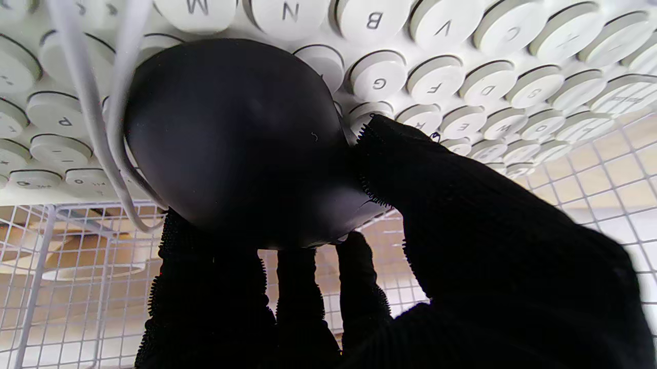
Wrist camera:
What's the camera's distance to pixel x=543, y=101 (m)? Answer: Around 0.100 m.
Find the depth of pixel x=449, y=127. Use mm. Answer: Around 106 mm.
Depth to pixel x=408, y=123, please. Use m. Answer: Around 0.103 m.
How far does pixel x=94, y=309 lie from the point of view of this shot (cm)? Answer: Around 35.3 cm.
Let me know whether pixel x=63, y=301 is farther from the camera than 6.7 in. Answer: Yes.
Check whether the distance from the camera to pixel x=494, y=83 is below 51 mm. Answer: No.
